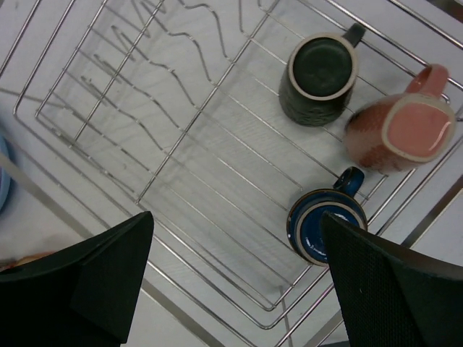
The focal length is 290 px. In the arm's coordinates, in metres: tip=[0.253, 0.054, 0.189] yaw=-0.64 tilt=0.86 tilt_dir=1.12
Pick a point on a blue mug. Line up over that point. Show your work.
Blue mug: pixel (336, 200)
Spot straight below the gripper: (269, 187)
Gap right in the picture ≈ 0.061 m
Gap up in the picture ≈ -0.001 m
Picture right, in the arm's axes = (cos(yaw), sin(yaw)) = (cos(-0.64), sin(-0.64)) = (0.802, -0.597)
Picture up, in the arm's axes = (-sin(yaw), cos(yaw)) = (0.597, 0.802)
Move = gap right × picture right + gap up × picture up = 0.061 × (0.802, -0.597) + (-0.001) × (0.597, 0.802) = (0.048, -0.037) m
Goal = tip + move = (0.253, 0.054) + (0.048, -0.037) = (0.301, 0.017) m
Distance to move = √(0.048² + (-0.037)²) = 0.061 m
Already lined up (within 0.02 m)? 0.061 ≥ 0.02, so no
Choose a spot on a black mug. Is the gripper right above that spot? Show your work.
Black mug: pixel (320, 74)
Spot straight below the gripper: (269, 187)
Gap right in the picture ≈ 0.047 m
Gap up in the picture ≈ 0.091 m
Picture right, in the arm's axes = (cos(yaw), sin(yaw)) = (cos(-0.64), sin(-0.64)) = (0.802, -0.597)
Picture up, in the arm's axes = (-sin(yaw), cos(yaw)) = (0.597, 0.802)
Move = gap right × picture right + gap up × picture up = 0.047 × (0.802, -0.597) + 0.091 × (0.597, 0.802) = (0.092, 0.045) m
Goal = tip + move = (0.253, 0.054) + (0.092, 0.045) = (0.345, 0.099) m
Distance to move = √(0.092² + 0.045²) = 0.102 m
Lined up (within 0.02 m)? 0.102 ≥ 0.02, so no
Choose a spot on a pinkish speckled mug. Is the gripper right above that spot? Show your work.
Pinkish speckled mug: pixel (399, 133)
Spot straight below the gripper: (269, 187)
Gap right in the picture ≈ 0.098 m
Gap up in the picture ≈ 0.046 m
Picture right, in the arm's axes = (cos(yaw), sin(yaw)) = (cos(-0.64), sin(-0.64)) = (0.802, -0.597)
Picture up, in the arm's axes = (-sin(yaw), cos(yaw)) = (0.597, 0.802)
Move = gap right × picture right + gap up × picture up = 0.098 × (0.802, -0.597) + 0.046 × (0.597, 0.802) = (0.106, -0.022) m
Goal = tip + move = (0.253, 0.054) + (0.106, -0.022) = (0.359, 0.032) m
Distance to move = √(0.106² + (-0.022)²) = 0.108 m
Lined up (within 0.02 m)? 0.108 ≥ 0.02, so no
